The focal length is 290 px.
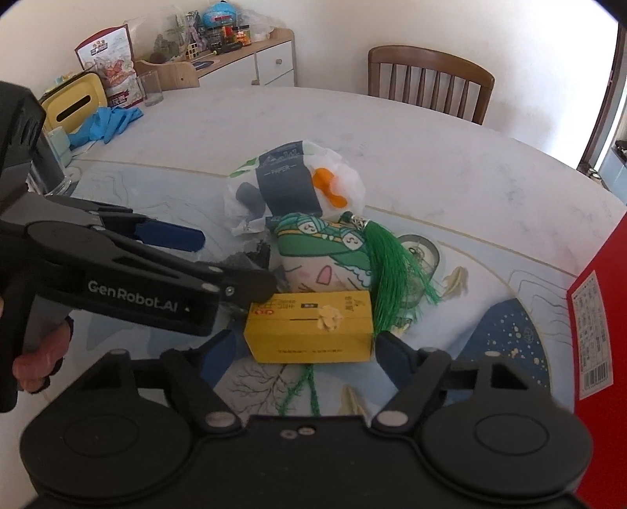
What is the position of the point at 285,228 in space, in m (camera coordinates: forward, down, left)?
(0.191, -0.025, 0.015)

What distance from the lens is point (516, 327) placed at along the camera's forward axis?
18.3 cm

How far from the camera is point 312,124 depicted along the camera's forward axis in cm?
38.3

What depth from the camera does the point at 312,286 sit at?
17.9cm

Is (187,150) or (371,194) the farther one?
(187,150)

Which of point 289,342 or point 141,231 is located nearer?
point 289,342

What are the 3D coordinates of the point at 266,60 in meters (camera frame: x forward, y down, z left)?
(0.821, -0.722, 0.145)

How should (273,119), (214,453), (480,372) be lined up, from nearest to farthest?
(214,453) → (480,372) → (273,119)

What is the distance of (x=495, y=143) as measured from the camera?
14.11 inches

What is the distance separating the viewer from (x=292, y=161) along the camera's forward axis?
0.215 m

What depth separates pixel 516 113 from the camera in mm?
805

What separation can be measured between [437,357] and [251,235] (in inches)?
7.77

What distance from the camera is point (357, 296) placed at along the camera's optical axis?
168 mm

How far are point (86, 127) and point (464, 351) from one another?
73.7 cm

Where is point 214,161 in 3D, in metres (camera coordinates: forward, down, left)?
(0.334, -0.132, 0.117)

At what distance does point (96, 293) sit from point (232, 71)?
85.4cm

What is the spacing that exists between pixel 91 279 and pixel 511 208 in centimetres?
36.5

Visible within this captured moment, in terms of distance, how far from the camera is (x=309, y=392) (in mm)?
168

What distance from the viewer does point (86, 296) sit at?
0.083 metres

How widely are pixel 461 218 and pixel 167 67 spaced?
753mm

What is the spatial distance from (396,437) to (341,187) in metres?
0.181

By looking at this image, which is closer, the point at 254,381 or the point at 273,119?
the point at 254,381

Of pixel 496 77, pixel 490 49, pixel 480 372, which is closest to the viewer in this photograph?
pixel 480 372
